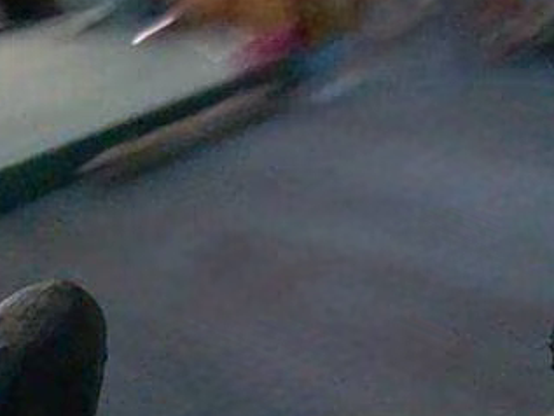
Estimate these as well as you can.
In camera coordinates, the point at (245, 140) has a depth of 39.7 cm.
The vector from the point at (455, 145) to the point at (532, 137) has a length of 3.5 cm.
The camera is separated from the point at (532, 137) by 33.4 cm.
The camera is separated from the point at (268, 116) by 42.6 cm.
